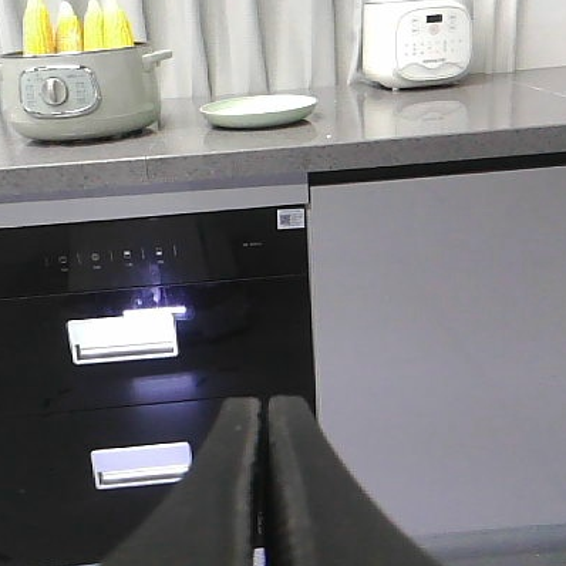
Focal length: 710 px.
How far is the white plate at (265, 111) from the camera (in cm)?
114.0
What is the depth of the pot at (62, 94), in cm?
110.1
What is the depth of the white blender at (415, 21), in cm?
137.4
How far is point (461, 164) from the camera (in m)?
1.01
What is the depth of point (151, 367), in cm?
113.0
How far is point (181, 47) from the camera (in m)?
1.56
